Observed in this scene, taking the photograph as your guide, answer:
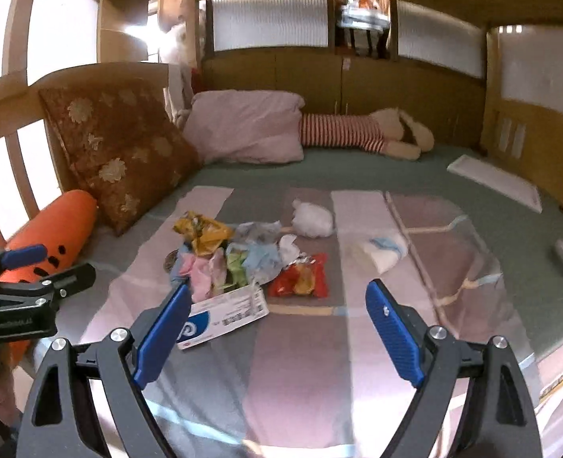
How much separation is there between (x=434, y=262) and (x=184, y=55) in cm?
154.6

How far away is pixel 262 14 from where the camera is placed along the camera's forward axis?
41.04 inches

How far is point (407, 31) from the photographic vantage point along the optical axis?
3.146 ft

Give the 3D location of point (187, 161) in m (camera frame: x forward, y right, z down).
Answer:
(0.723, -0.301, -0.213)

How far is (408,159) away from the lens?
36.42 inches

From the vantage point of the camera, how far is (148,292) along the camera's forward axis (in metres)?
0.359

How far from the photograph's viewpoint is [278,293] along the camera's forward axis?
0.360 metres

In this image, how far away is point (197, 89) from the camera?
44.97 inches

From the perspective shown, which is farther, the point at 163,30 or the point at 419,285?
the point at 163,30

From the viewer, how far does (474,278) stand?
34.5cm

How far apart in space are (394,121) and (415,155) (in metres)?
0.199

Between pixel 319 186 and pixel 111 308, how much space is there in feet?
1.977

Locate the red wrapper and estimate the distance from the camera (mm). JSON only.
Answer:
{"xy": [299, 277], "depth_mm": 363}

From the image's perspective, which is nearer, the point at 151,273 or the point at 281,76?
the point at 151,273

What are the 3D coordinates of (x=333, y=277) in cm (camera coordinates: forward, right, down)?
(39.7, 8.7, 8.1)

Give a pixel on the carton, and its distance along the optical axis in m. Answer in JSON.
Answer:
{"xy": [224, 315], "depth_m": 0.300}

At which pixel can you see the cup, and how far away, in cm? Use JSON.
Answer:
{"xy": [387, 253], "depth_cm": 38.0}

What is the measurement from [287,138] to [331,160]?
19.1cm

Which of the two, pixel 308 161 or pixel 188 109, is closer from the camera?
pixel 308 161

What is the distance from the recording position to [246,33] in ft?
3.656
